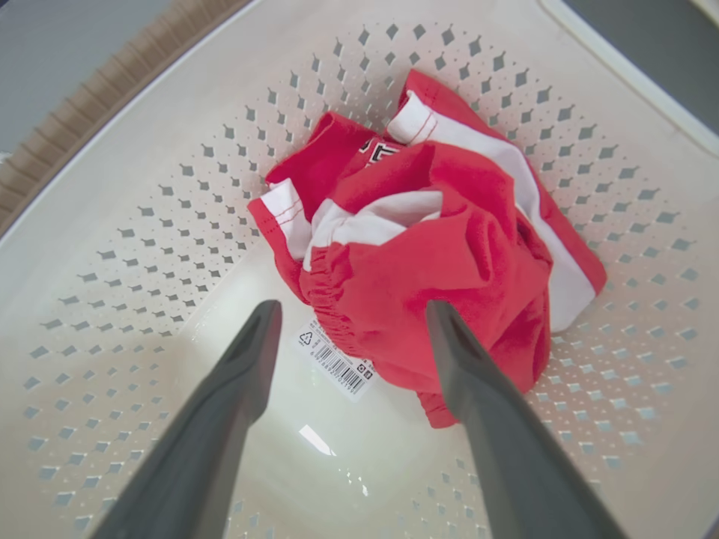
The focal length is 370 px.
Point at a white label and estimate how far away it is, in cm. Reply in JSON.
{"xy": [350, 373], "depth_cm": 23.9}
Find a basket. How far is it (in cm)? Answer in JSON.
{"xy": [94, 278], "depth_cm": 16.8}
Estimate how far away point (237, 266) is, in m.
0.247
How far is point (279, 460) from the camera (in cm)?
23.2
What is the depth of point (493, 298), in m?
0.138
